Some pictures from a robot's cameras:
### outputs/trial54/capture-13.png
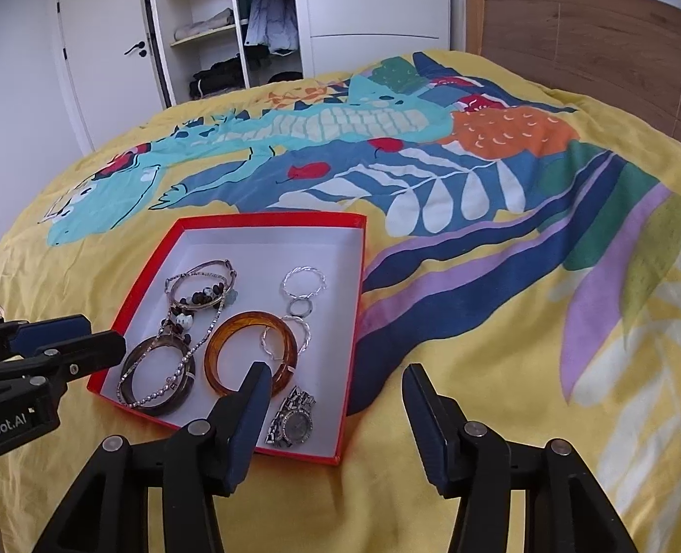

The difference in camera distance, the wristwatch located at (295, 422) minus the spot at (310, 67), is -100.6 cm.
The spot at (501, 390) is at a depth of 17.3 cm.
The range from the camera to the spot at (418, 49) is 116.3 cm.
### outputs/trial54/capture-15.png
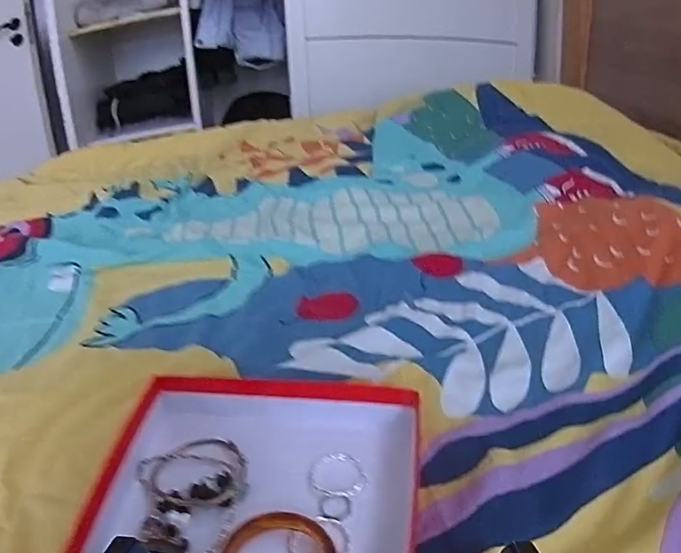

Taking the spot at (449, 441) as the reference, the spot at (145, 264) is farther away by 28.6 cm.
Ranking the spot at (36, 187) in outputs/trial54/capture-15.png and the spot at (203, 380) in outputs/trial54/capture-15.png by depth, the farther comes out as the spot at (36, 187) in outputs/trial54/capture-15.png.
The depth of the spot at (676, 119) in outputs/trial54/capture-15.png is 93.9 cm.
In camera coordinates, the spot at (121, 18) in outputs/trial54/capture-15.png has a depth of 144.2 cm.
